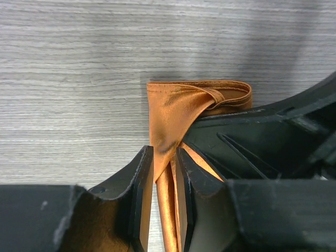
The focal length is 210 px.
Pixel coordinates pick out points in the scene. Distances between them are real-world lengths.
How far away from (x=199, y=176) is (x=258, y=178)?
0.196ft

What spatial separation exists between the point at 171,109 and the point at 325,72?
0.141 metres

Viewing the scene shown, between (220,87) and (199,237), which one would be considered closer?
(199,237)

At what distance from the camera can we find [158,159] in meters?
0.168

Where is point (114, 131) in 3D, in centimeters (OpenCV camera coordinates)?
(-4.6, 0.4, 17.5)

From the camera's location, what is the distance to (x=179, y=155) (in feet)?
0.411

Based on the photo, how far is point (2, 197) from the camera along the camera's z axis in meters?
0.032

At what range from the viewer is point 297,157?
103mm

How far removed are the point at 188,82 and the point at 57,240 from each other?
0.487ft

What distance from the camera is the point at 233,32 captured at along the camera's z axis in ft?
0.521

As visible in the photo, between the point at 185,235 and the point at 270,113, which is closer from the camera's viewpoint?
the point at 185,235

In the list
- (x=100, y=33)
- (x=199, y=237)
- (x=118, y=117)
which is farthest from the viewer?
(x=118, y=117)

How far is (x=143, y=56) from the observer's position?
158mm

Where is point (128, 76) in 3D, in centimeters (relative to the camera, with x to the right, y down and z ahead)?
(-3.1, -3.9, 16.2)

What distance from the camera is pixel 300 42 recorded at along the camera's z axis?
166 mm

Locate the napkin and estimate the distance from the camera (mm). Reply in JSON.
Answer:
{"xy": [173, 107], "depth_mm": 152}

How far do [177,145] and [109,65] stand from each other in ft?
0.263

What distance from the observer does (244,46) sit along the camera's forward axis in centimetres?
16.3
